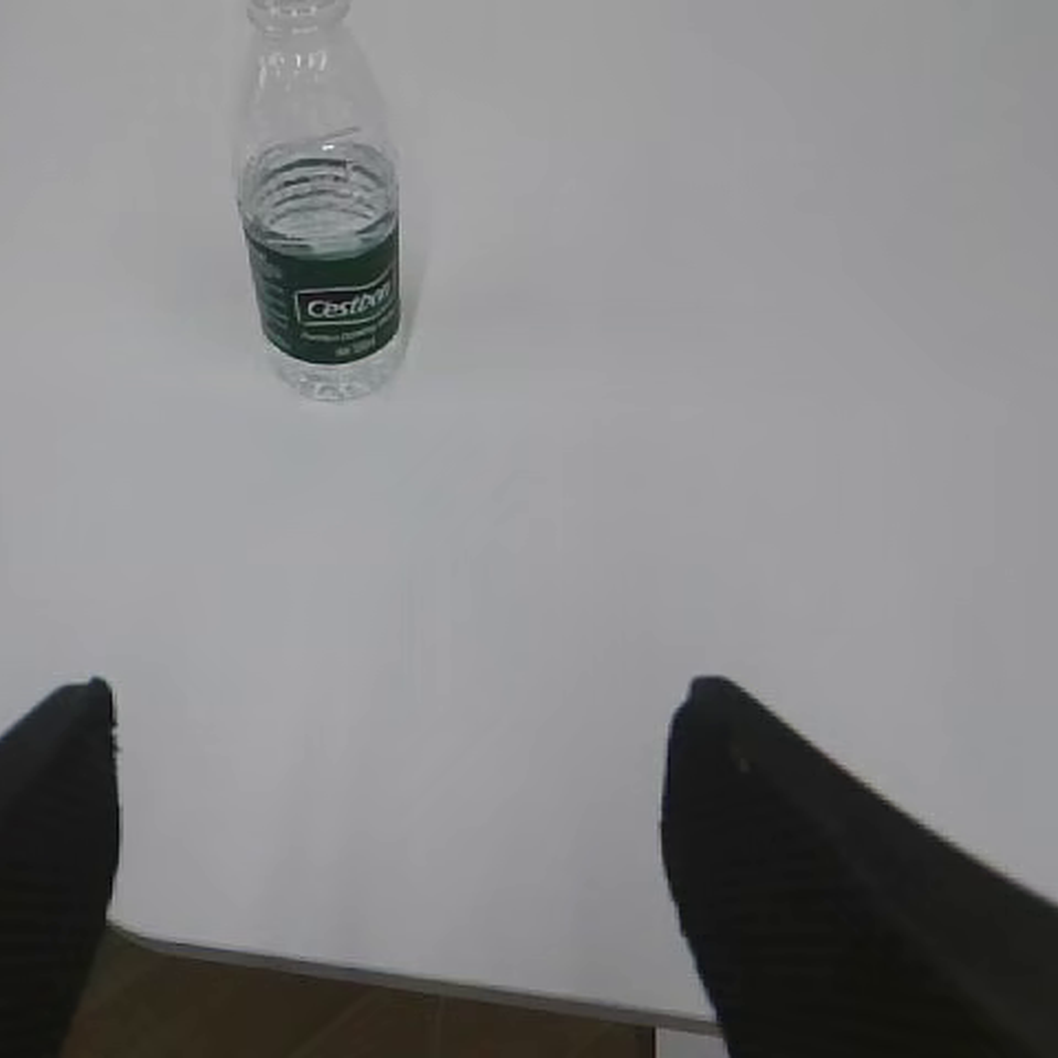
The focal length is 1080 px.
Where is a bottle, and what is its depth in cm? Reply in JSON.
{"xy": [322, 232], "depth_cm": 38.4}
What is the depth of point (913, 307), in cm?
47.1
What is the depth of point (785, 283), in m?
0.484
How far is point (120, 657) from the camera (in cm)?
38.0
